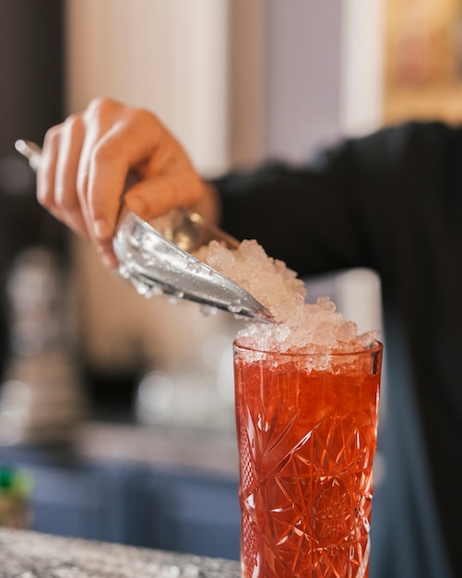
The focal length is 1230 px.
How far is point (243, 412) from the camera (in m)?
0.659
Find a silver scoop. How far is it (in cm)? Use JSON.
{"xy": [172, 257], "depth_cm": 67.3}
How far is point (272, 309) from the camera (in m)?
0.647
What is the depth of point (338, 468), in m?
0.647
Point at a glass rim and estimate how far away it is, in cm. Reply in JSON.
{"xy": [315, 354], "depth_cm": 62.9}
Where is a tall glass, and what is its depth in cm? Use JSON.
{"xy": [306, 461], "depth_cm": 64.5}
